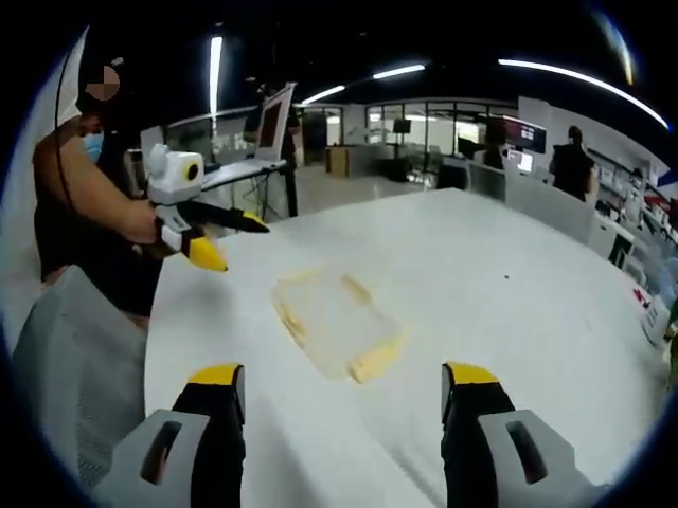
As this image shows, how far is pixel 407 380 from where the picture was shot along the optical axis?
0.659 feet

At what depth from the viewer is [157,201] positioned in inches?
8.19

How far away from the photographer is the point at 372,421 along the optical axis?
165mm

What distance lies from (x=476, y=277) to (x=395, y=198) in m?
0.50

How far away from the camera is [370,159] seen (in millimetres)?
4759

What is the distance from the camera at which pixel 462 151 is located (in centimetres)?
380.9

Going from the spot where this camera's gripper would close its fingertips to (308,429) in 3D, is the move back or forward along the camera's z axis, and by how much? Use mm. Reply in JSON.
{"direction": "forward", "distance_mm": 31}

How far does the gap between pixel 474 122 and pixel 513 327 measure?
5852mm

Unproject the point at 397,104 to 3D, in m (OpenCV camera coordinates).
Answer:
(1.427, -4.021, 4.596)

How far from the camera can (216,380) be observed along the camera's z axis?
8.0cm

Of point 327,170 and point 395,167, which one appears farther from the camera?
point 327,170

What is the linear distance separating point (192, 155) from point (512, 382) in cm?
48.4

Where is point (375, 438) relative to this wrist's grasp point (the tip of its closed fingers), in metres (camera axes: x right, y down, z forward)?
(0.018, 0.101, 0.022)

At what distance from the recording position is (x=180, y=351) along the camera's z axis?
0.22 metres

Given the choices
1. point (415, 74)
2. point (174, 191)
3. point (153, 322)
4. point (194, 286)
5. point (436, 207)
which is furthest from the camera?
point (415, 74)

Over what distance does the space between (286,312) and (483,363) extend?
257mm

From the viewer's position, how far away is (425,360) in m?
0.22

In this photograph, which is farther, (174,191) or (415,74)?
(415,74)

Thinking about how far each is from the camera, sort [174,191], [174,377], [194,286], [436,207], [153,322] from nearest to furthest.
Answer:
[174,377], [174,191], [153,322], [194,286], [436,207]

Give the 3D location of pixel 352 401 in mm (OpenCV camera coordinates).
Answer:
(10, 135, 185)

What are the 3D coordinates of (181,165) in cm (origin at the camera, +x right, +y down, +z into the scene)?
(-20.3, -12.1, 21.1)

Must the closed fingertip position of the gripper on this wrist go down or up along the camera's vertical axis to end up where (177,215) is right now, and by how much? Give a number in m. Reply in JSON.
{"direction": "up", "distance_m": 0.112}

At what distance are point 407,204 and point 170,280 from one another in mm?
702

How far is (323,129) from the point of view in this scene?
5.12 meters

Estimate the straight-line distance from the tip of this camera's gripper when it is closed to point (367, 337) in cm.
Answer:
13.3

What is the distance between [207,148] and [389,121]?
15.485 feet
